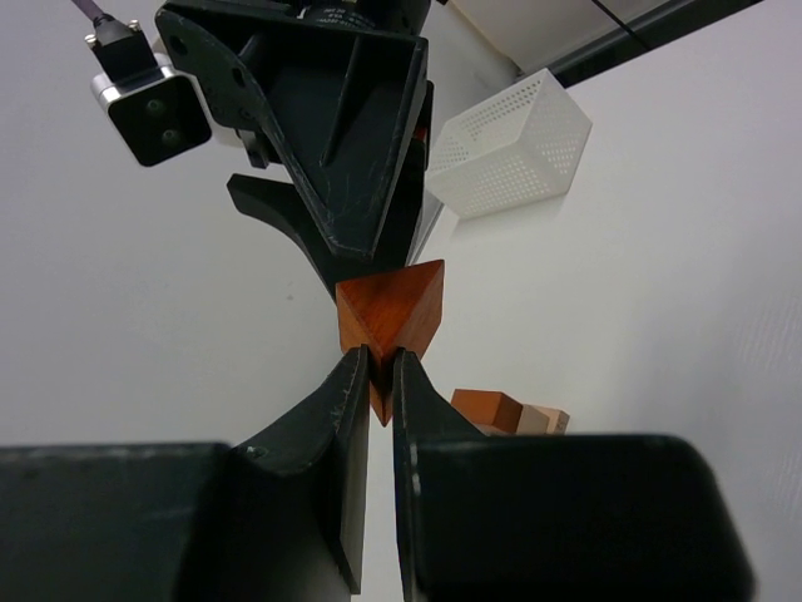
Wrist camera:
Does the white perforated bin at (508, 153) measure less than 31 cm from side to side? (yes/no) yes
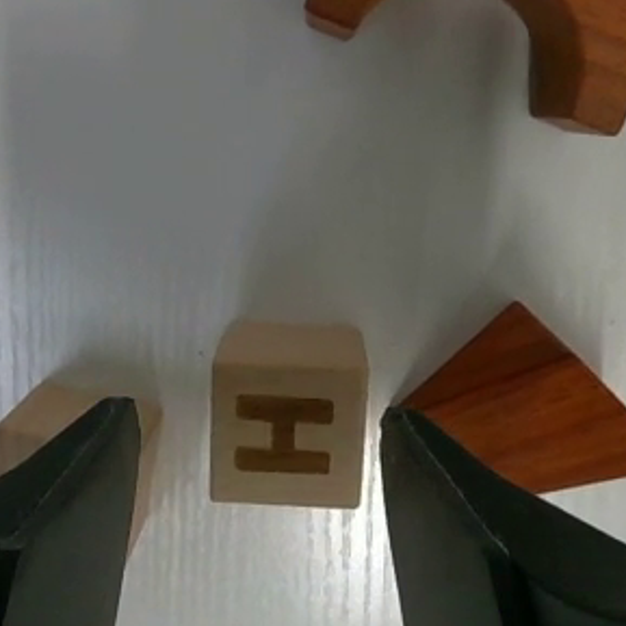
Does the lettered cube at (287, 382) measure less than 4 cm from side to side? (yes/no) yes
